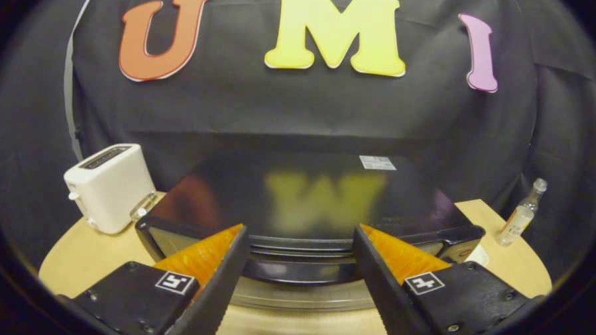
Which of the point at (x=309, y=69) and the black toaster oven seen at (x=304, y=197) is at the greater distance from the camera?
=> point at (x=309, y=69)
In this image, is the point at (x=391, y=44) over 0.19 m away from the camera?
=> yes
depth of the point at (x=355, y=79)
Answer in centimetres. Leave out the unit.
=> 45.2
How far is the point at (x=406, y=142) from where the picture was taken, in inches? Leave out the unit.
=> 20.1
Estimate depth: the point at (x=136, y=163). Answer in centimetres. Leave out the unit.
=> 40.0
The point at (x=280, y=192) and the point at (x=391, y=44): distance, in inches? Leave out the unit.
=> 19.5
